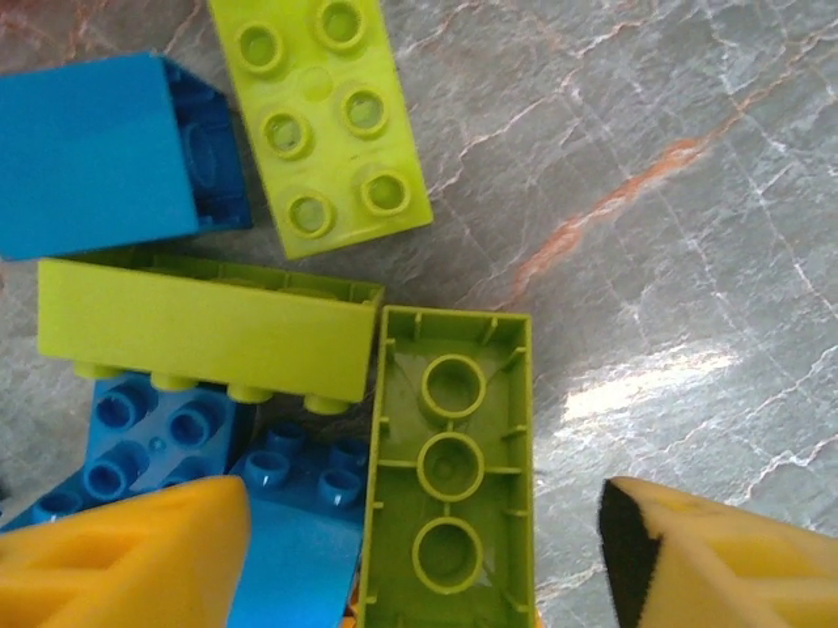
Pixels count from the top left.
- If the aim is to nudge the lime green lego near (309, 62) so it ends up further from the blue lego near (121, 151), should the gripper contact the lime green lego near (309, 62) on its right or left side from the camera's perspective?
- left
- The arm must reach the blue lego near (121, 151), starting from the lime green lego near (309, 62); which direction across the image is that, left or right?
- left
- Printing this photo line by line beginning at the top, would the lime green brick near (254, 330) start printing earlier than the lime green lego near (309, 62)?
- no
